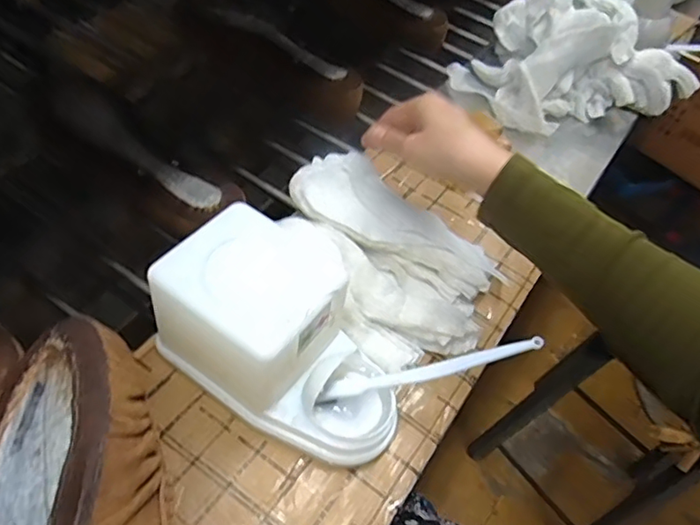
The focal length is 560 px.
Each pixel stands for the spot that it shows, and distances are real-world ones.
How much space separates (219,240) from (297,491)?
18.6 centimetres

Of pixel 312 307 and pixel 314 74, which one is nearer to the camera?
pixel 312 307

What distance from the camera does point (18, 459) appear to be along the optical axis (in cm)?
27.6

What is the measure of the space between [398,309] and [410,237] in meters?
0.076

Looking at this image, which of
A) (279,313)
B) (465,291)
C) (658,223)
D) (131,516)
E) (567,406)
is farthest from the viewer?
(658,223)

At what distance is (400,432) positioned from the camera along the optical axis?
43.4 cm

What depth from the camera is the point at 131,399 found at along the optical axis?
28.9 cm

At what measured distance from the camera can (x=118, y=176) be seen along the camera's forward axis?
55.3 cm

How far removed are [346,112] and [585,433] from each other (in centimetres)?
104.3

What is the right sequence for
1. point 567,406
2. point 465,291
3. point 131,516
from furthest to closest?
1. point 567,406
2. point 465,291
3. point 131,516

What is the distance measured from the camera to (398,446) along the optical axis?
427 mm

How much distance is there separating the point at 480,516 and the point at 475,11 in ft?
3.371

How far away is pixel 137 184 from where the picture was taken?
55.1 cm

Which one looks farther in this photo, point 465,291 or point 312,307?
point 465,291

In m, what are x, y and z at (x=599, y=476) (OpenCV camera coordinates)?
(0.579, 0.498, 1.299)

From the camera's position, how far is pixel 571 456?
1.320 meters

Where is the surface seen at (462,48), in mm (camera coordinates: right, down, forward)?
(187, -358, 961)

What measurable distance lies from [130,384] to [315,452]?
15.8 cm

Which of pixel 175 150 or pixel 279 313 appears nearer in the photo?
pixel 279 313

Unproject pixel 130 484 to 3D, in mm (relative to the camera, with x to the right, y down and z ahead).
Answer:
(-104, 105, 258)

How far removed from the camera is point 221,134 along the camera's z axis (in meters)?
0.697

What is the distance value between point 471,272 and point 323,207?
146 millimetres

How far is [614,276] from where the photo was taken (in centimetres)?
41.6
